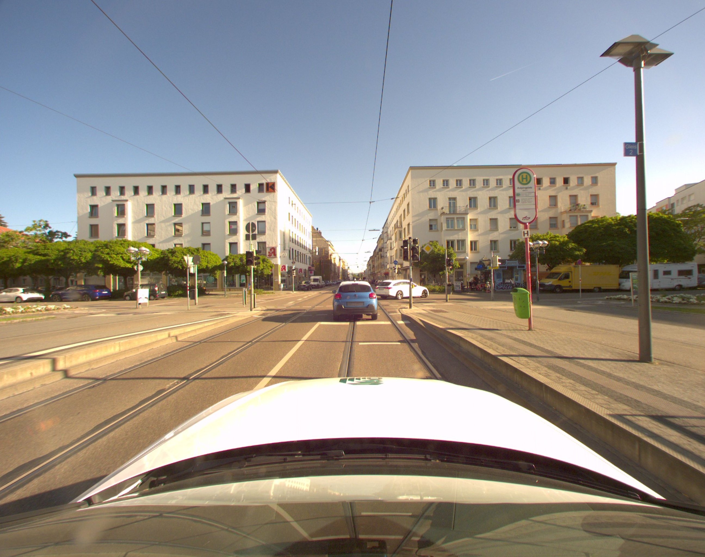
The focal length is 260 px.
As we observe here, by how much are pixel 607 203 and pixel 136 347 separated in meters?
54.6

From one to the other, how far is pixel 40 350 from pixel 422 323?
28.1ft

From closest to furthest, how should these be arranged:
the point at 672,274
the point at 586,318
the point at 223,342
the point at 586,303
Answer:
the point at 223,342 < the point at 586,318 < the point at 586,303 < the point at 672,274

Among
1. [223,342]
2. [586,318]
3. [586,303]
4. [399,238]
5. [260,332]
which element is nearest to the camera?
[223,342]

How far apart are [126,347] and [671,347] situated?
10838 millimetres

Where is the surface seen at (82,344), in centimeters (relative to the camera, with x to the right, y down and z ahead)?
(-549, 133, 526)

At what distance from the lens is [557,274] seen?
26.7 meters

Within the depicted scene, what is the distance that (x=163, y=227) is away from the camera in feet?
129

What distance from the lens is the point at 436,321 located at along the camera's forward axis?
8.20m

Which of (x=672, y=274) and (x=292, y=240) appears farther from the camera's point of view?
(x=292, y=240)

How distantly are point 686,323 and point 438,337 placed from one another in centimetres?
844

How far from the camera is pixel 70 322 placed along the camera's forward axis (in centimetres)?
1080

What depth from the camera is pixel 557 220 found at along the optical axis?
129 ft

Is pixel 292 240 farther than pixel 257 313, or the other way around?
pixel 292 240

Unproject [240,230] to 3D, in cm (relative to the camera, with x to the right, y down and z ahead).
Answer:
(-1740, -673, 3905)

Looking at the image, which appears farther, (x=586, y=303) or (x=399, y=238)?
(x=399, y=238)

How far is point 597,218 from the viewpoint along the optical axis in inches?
1276

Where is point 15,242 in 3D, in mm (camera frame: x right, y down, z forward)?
(-48749, -4848, 37590)

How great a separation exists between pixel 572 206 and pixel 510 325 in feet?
143

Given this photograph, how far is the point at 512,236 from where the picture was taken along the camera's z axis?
128ft

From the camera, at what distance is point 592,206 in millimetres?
38883

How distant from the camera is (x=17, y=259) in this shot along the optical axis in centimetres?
2724

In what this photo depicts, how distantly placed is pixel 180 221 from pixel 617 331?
4759 centimetres
